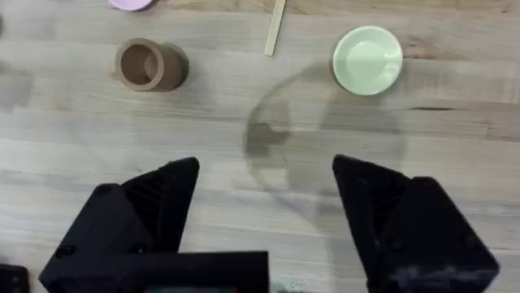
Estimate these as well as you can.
How far do you reckon the green plate at x=367, y=60 is from the tan container at x=156, y=77? Tell me briefly.

roughly 24.5 centimetres

Set the gripper width for the green plate: how wide is it? Tell me briefly.

7.9 centimetres or so.

How long would the tan container be if I held it up to a ruler? Tell me briefly.

Maybe 7.9 centimetres.

I'm curious how wide the tan container is. Answer in a sentence.

I'd say 5.4 centimetres.

